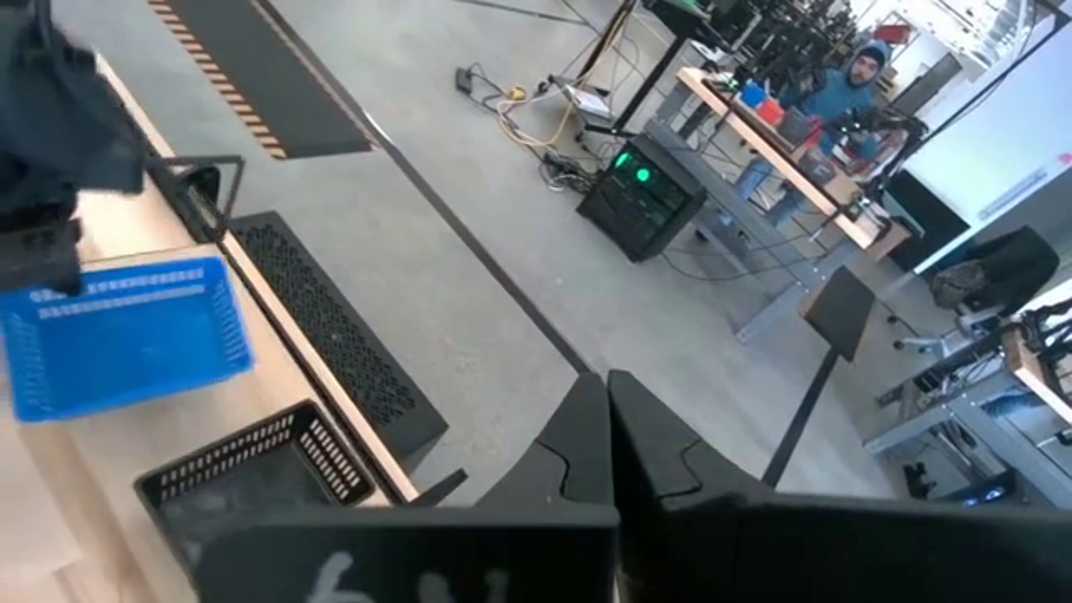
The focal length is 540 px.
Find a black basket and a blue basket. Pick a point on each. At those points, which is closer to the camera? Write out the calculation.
Black basket: at (280, 466), depth ≈ 53.4 cm
Blue basket: at (118, 345), depth ≈ 46.0 cm
Comparison: 46.0 < 53.4
Answer: blue basket
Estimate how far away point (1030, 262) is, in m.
3.75
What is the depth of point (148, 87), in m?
2.02
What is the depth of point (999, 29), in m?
4.03
